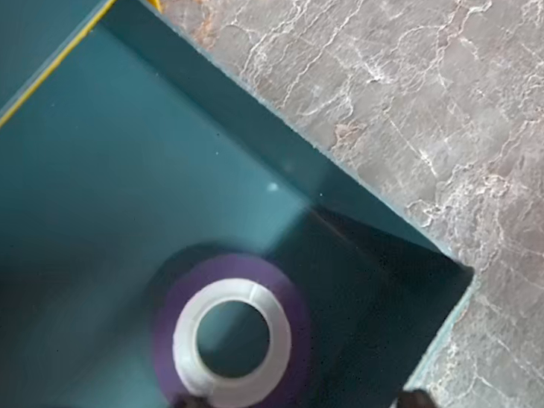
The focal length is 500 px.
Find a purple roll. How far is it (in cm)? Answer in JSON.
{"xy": [251, 400], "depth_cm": 17.6}
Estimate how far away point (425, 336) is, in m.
0.13
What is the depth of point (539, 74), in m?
0.23
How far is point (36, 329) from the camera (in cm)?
17.3
